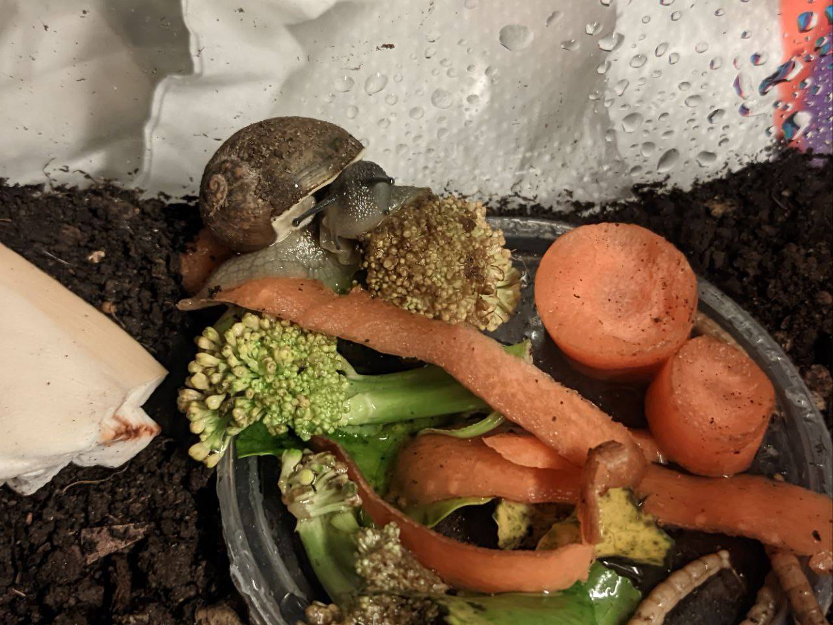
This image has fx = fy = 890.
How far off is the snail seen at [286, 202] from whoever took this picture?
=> Close to 16.3 cm.
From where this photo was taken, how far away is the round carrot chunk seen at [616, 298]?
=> Somewhere near 17.4 cm.
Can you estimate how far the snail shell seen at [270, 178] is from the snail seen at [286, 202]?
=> Looks like 0.5 cm.
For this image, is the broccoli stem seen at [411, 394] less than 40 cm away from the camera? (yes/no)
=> Yes.
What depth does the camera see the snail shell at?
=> It's roughly 16.2 cm from the lens.
